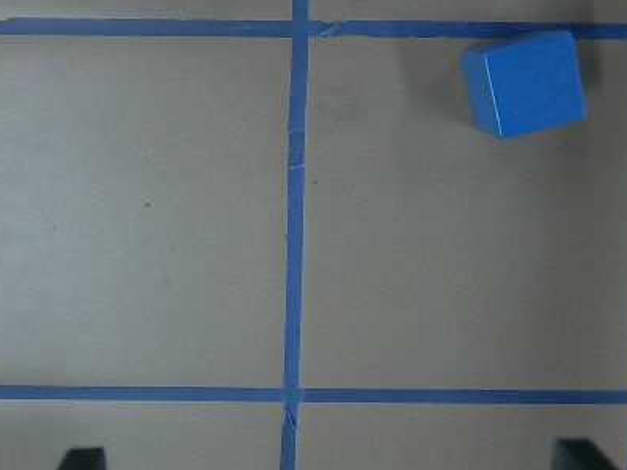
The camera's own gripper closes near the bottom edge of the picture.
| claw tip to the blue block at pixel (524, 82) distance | 0.294 metres |
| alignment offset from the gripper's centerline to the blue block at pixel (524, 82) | 0.125 metres to the right / 0.093 metres up |
